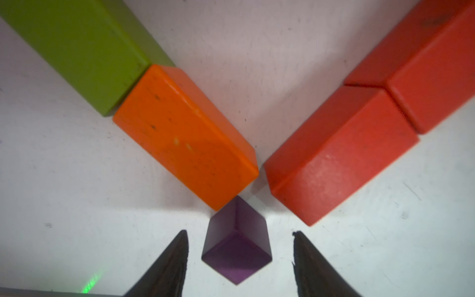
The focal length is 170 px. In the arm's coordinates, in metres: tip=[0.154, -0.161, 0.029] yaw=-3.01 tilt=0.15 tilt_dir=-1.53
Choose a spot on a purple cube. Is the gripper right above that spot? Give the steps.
Purple cube: at (236, 250)
Going straight down, the gripper lands at: (238, 239)
Error right in the image ≈ -0.001 m
Error up in the image ≈ 0.002 m
Image right, in the arm's axes = (cos(yaw), sin(yaw)) = (cos(-3.01), sin(-3.01)) = (-0.991, -0.131)
Image up, in the arm's axes = (-sin(yaw), cos(yaw)) = (0.131, -0.991)
Move = error right × image right + error up × image up = -0.001 × (-0.991, -0.131) + 0.002 × (0.131, -0.991) = (0.001, -0.002) m
Goal = tip + move = (0.154, -0.161) + (0.001, -0.002) = (0.155, -0.163) m
Distance to move = √(0.001² + (-0.002)²) = 0.002 m
Lined up (within 0.02 m)? 0.002 < 0.02, so yes
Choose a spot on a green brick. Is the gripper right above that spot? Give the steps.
Green brick: at (89, 36)
Going straight down, the gripper lands at: (238, 239)
Error right in the image ≈ -0.051 m
Error up in the image ≈ 0.094 m
Image right, in the arm's axes = (cos(yaw), sin(yaw)) = (cos(-3.01), sin(-3.01)) = (-0.991, -0.131)
Image up, in the arm's axes = (-sin(yaw), cos(yaw)) = (0.131, -0.991)
Move = error right × image right + error up × image up = -0.051 × (-0.991, -0.131) + 0.094 × (0.131, -0.991) = (0.063, -0.086) m
Goal = tip + move = (0.154, -0.161) + (0.063, -0.086) = (0.217, -0.247) m
Distance to move = √(0.063² + (-0.086)²) = 0.107 m
Lined up (within 0.02 m)? 0.107 ≥ 0.02, so no
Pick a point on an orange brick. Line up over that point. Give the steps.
Orange brick: at (167, 114)
Going straight down, the gripper lands at: (238, 239)
Error right in the image ≈ -0.028 m
Error up in the image ≈ 0.068 m
Image right, in the arm's axes = (cos(yaw), sin(yaw)) = (cos(-3.01), sin(-3.01)) = (-0.991, -0.131)
Image up, in the arm's axes = (-sin(yaw), cos(yaw)) = (0.131, -0.991)
Move = error right × image right + error up × image up = -0.028 × (-0.991, -0.131) + 0.068 × (0.131, -0.991) = (0.037, -0.064) m
Goal = tip + move = (0.154, -0.161) + (0.037, -0.064) = (0.191, -0.225) m
Distance to move = √(0.037² + (-0.064)²) = 0.074 m
Lined up before the move (within 0.02 m)? 0.074 ≥ 0.02, so no
